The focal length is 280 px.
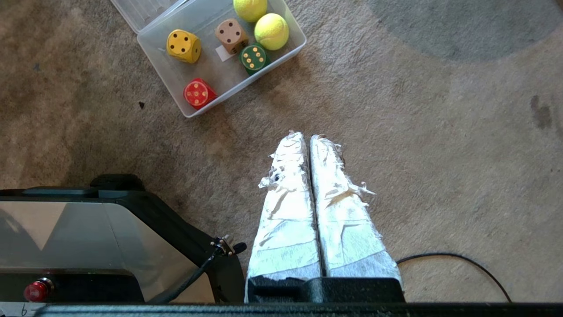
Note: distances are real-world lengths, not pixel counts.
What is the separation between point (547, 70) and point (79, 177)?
1.05 m

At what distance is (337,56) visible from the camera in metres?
0.59

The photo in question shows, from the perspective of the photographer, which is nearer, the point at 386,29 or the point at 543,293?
the point at 386,29

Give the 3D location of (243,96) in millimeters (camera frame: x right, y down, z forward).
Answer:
(-84, -137, 600)

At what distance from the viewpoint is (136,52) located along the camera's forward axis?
0.59 m

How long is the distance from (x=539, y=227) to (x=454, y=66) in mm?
419

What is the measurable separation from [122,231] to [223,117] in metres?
0.30

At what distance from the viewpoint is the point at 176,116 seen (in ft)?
1.99

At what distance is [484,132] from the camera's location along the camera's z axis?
0.61 meters

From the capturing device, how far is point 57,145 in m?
0.62

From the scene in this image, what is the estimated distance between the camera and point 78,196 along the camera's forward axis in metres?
0.40

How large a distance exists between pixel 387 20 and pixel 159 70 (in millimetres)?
475

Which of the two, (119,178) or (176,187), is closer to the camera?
(119,178)

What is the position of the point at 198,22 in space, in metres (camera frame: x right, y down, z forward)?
(-0.174, -0.287, 0.584)

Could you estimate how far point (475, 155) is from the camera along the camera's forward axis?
0.62 meters

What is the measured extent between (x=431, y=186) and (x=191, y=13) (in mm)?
635

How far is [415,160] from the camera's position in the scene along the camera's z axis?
61.7 centimetres

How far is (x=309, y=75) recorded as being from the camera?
59.7 cm

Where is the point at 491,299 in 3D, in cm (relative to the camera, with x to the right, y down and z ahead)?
(48.3, 31.9, 64.6)

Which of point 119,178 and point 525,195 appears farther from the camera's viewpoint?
point 525,195

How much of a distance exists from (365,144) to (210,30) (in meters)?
0.41
